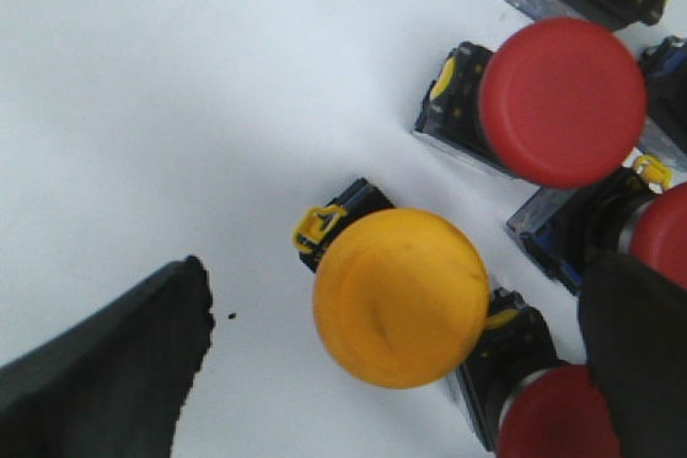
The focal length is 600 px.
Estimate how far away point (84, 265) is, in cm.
19.0
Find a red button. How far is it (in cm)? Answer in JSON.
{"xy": [563, 100], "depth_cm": 13.4}
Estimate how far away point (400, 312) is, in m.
0.131
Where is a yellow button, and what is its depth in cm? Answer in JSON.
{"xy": [402, 280], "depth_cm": 13.1}
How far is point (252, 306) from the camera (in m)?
0.198
